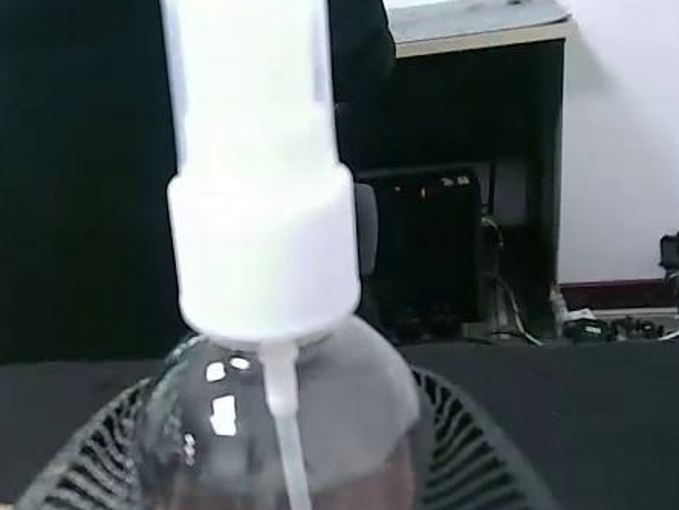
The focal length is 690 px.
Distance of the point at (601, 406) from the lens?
26.4cm
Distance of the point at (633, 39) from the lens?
139.1cm
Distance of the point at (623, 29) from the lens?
138.9cm
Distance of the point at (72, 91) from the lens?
40.8cm
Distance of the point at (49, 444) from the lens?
29.0cm
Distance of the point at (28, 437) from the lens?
29.6cm
